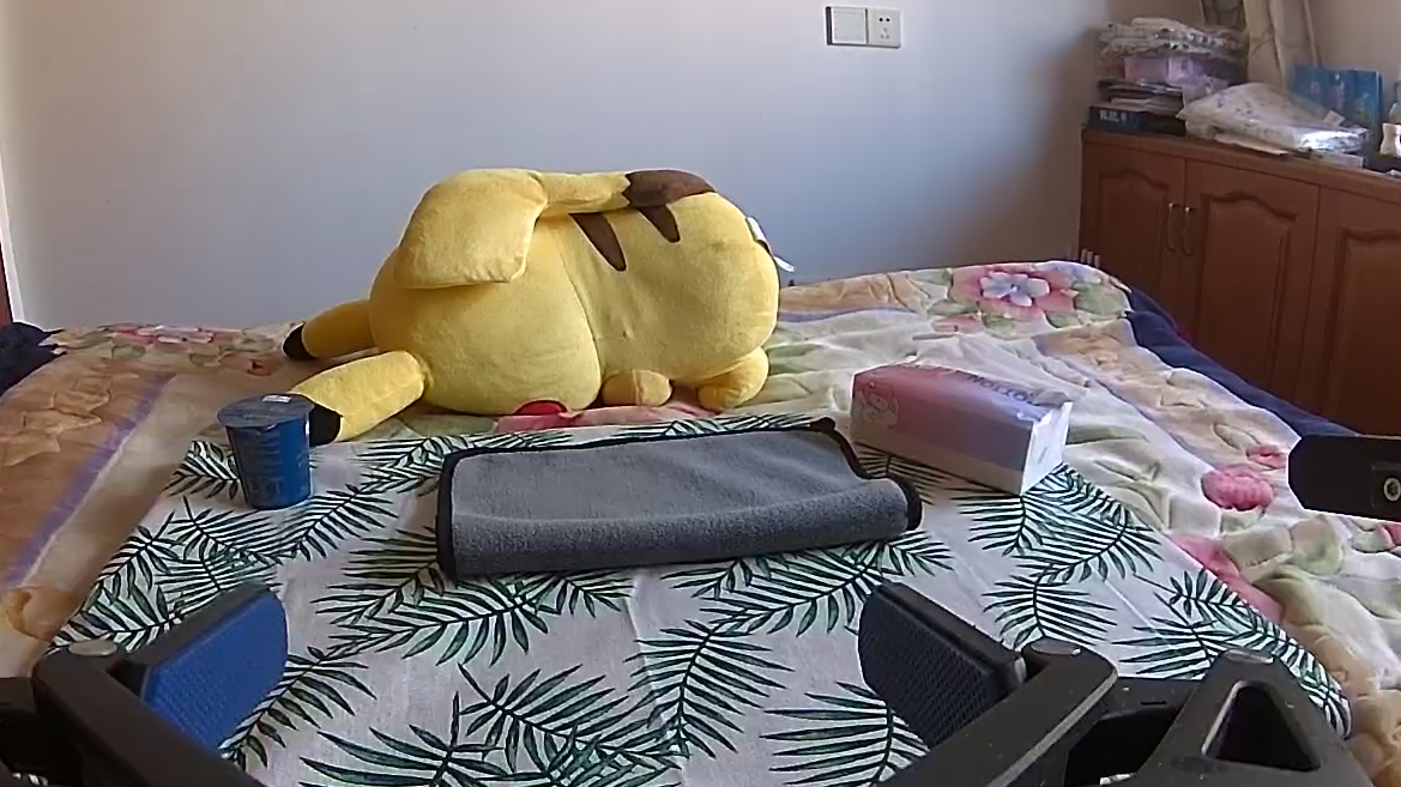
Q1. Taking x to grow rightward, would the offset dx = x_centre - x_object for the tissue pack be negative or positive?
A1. negative

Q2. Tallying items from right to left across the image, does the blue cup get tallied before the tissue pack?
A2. no

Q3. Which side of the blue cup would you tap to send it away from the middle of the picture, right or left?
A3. right

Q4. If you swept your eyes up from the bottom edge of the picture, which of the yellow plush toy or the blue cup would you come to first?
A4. the blue cup

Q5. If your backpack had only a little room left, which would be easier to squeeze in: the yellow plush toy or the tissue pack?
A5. the tissue pack

